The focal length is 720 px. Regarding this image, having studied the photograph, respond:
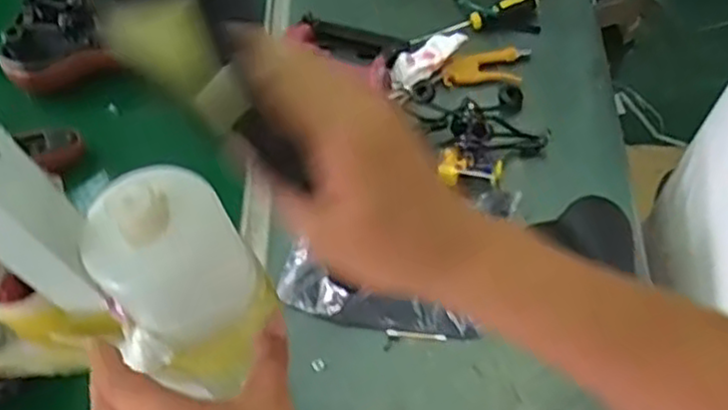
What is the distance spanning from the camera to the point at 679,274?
96.1 cm

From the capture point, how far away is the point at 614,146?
1016mm

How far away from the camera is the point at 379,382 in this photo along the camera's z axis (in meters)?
0.845

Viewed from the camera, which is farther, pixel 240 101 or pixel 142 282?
pixel 142 282

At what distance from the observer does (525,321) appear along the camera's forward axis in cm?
35.1

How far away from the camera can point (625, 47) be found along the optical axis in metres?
2.152

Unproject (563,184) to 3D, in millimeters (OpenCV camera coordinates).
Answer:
(280, -30, 985)

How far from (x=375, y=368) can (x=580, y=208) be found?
31.6cm

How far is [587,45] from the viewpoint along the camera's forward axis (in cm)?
109.4

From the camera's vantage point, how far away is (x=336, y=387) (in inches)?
33.62

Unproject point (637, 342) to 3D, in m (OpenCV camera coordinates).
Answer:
(0.136, 0.068, 0.345)

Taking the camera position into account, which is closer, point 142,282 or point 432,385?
point 142,282

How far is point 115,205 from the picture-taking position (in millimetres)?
462

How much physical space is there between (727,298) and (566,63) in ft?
1.462

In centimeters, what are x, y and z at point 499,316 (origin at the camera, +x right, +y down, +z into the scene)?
(6.8, 5.6, 35.5)

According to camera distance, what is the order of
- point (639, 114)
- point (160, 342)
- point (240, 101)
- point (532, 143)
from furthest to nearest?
1. point (639, 114)
2. point (532, 143)
3. point (160, 342)
4. point (240, 101)

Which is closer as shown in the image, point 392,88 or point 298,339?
point 298,339

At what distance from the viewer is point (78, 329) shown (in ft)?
1.813

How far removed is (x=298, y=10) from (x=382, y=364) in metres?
0.629

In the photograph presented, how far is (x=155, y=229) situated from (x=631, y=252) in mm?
593

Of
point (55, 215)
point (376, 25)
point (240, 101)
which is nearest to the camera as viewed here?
point (240, 101)

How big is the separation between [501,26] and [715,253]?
506 millimetres
